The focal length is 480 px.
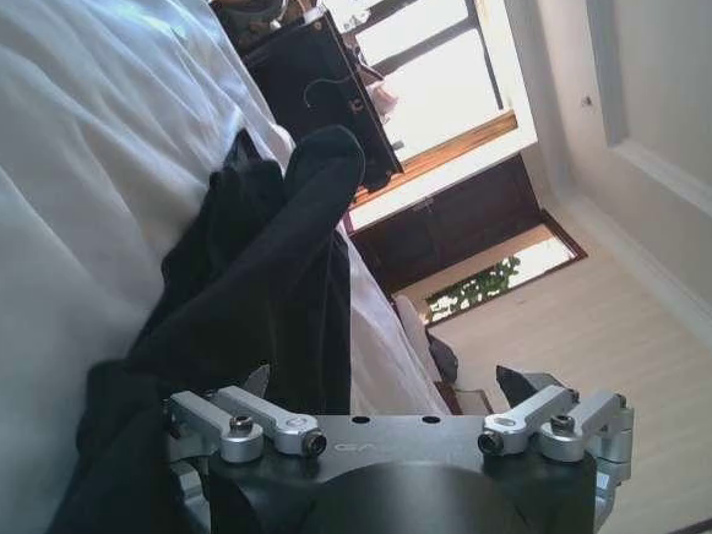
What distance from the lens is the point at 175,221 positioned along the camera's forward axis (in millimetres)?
266

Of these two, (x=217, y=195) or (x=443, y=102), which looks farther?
(x=443, y=102)

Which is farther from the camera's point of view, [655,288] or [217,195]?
[655,288]

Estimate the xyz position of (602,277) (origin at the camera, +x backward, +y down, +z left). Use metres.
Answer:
(-4.312, 0.094, -2.238)

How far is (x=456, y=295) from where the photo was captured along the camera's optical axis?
5.167 meters

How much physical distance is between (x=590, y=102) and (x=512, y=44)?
0.919m

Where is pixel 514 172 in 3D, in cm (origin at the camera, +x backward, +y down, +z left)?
(-496.5, -99.1, -164.9)

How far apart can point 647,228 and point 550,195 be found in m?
1.309

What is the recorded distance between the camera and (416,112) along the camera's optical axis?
5.064 meters

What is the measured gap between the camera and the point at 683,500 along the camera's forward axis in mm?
2895

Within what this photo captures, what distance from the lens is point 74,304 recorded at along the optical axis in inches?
7.27

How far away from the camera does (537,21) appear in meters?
4.175

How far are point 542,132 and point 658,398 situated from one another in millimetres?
2679

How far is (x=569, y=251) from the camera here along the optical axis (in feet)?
15.582

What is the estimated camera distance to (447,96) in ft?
16.507

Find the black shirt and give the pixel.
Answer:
(275, 244)

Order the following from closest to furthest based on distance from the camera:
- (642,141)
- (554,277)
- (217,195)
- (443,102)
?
(217,195)
(642,141)
(554,277)
(443,102)

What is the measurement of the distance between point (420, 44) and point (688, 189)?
281.9 cm
